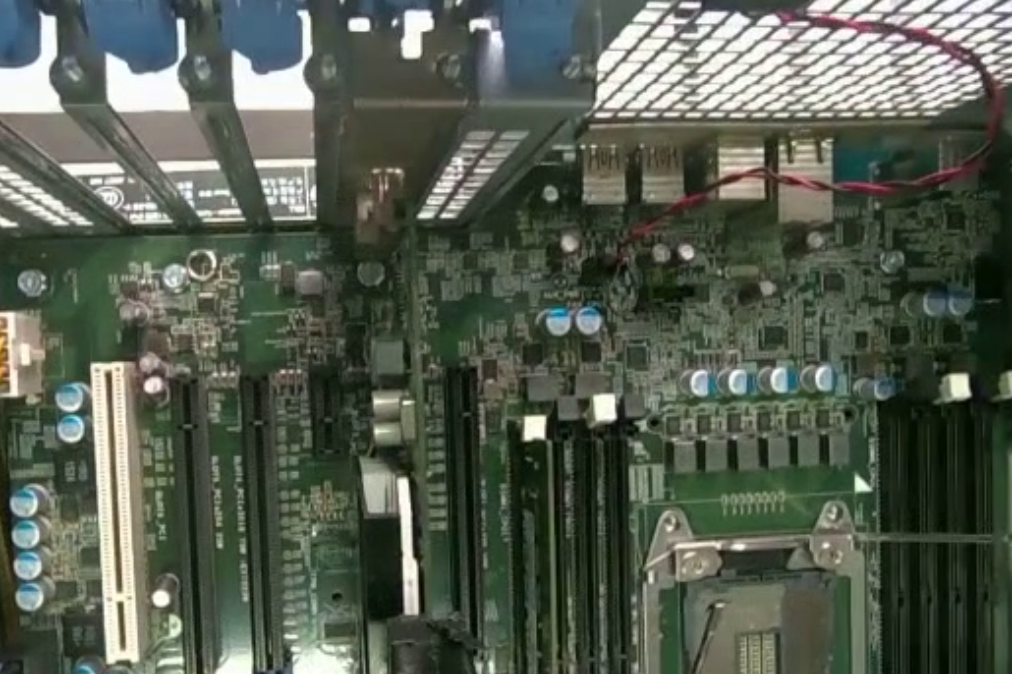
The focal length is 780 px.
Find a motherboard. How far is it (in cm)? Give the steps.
Pixel: (576, 441)
Edges: (12, 464), (876, 481)
Size in pixels = sqrt((876 - 12)^2 + (481 - 464)^2) = 864 px
Real size: about 27.4 cm
Depth = focal length * real size / size in pixels = 780 * 27.4 / 864 = 24.7 cm
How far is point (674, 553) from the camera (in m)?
0.24
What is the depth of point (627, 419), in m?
0.23
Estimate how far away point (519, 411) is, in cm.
24.1
